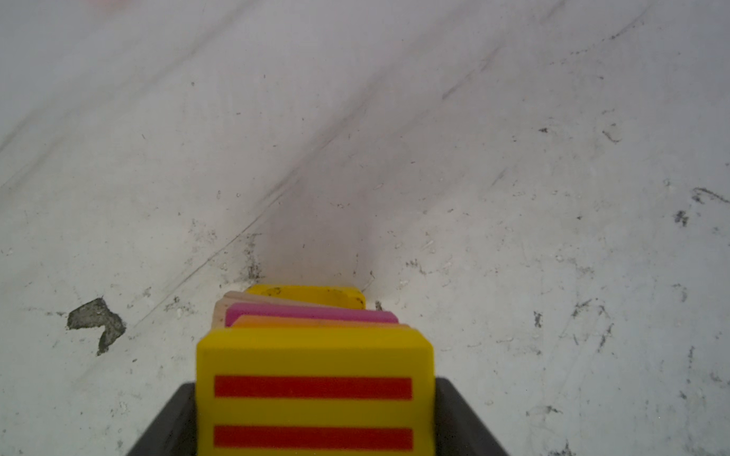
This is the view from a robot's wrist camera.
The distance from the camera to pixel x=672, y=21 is 22.8 centimeters.
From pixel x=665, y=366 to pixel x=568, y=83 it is 15.0 centimeters.
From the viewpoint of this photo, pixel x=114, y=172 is 18.3 centimeters away.
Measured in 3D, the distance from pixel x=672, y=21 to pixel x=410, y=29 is 15.2 centimeters.
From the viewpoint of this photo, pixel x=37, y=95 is 17.8 centimeters away.
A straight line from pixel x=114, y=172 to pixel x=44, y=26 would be 9.7 centimeters long.
